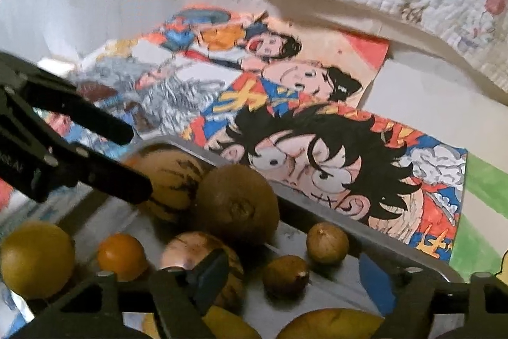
> To tow the striped fruit at (175,173) farther from the small brown fruit at (286,275), which way should the robot drag it, left or right?
Left
> Which vertical rule-of-thirds line is the striped fruit at (175,173) nearer to: left or right?
Left
